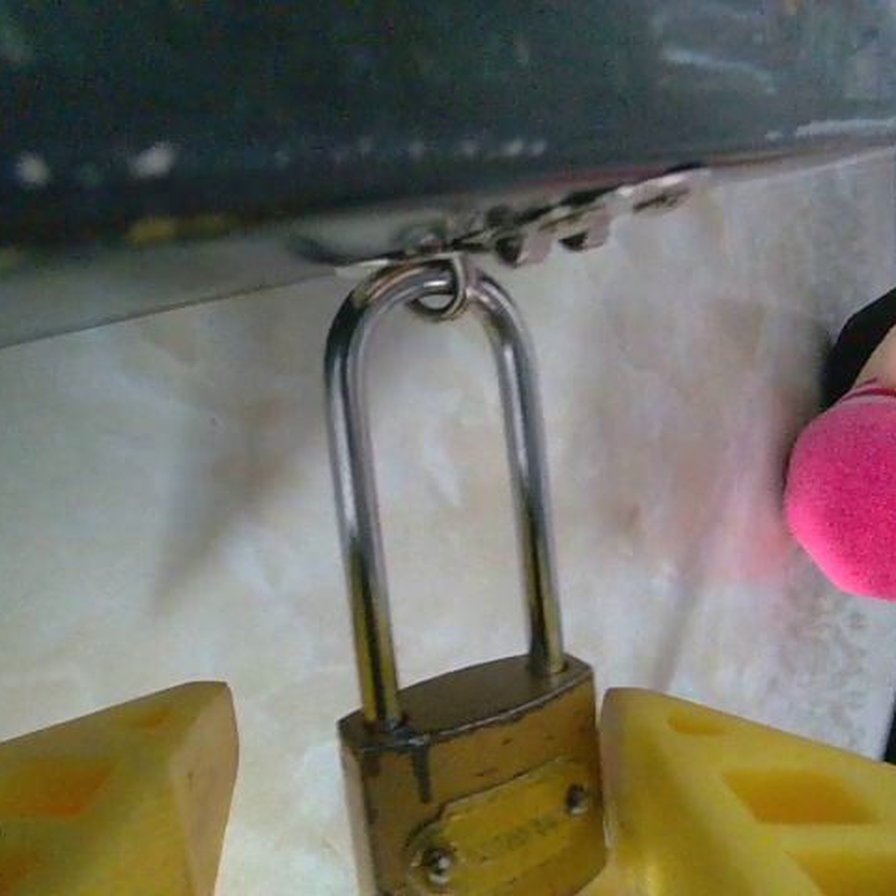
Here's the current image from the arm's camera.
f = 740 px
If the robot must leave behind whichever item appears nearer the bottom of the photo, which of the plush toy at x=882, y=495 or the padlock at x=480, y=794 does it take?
the plush toy
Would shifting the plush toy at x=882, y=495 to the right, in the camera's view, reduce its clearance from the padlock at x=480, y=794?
no
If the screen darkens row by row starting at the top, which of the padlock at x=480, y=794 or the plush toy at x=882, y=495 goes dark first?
the plush toy
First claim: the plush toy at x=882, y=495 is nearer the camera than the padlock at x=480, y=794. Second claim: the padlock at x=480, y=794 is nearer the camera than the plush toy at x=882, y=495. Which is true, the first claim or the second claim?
the second claim
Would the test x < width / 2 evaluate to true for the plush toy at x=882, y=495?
no
